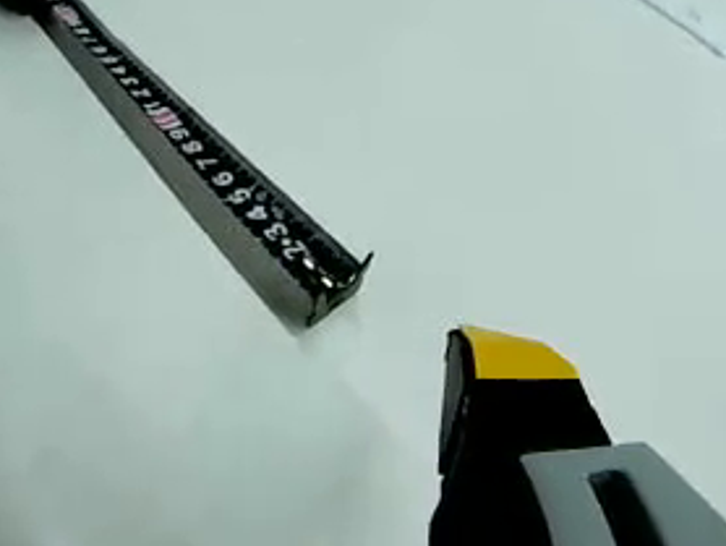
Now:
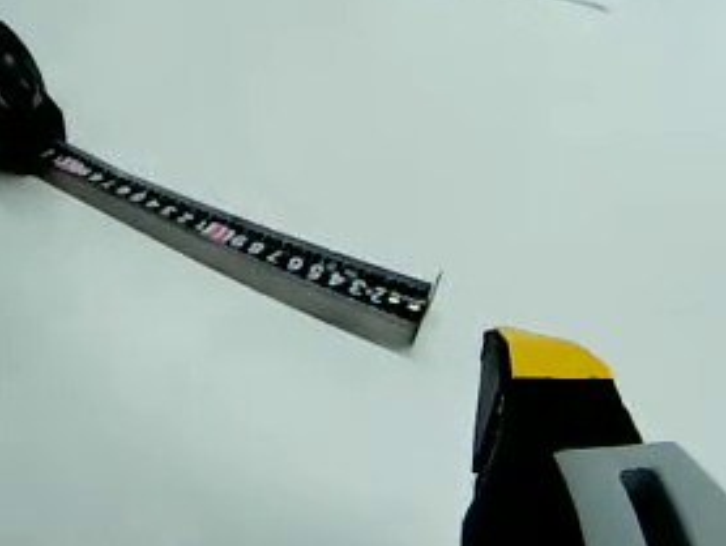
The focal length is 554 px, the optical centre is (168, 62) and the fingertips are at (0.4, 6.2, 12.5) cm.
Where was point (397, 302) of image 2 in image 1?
[311, 268]
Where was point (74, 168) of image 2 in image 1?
[68, 17]
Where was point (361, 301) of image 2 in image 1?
[271, 250]
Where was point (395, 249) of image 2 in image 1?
[351, 212]
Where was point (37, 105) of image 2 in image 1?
out of view
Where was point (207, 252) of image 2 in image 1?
[146, 135]
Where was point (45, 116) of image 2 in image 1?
out of view
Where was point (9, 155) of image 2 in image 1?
out of view
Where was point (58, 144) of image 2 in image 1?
out of view
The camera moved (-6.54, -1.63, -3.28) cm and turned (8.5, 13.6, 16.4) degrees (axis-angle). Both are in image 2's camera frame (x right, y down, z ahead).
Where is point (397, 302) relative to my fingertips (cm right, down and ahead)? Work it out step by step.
Match in image 1: (311, 268)
Lens distortion: too large to triangulate
Depth ≈ 19.4 cm
Right of the camera ≈ 9.2 cm
Down from the camera ≈ 9.6 cm
From the fingertips = (right, down, depth) − fingertips = (9.2, 9.6, 19.4) − (0.4, 6.2, 12.5) = (8.8, 3.4, 6.9) cm
Between the fingers? no
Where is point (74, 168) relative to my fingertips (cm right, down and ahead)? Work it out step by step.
Match in image 1: (68, 17)
Lens distortion: small
Corrected for the turn = (68, 17) rotated by (-8.5, -13.6, -16.4) degrees = (-73, 151)
Parallax in x = -73 − 74 = -147 px
Pixels from centre = -73 − 168 = -241 px
Depth = (focal length × move right − pixels from centre × move ahead) / parallax = (554 × (-6.54) − (-241) × (-3.28)) / (-147) = (-3623.16 − 790.48) / (-147) = -4413.64 / (-147) = 30.0 cm
Right of the camera ≈ -5.2 cm
Down from the camera ≈ 5.9 cm
From the fingertips = (right, down, depth) − fingertips = (-5.2, 5.9, 30.0) − (0.4, 6.2, 12.5) = (-5.6, -0.3, 17.5) cm
Between the fingers? no
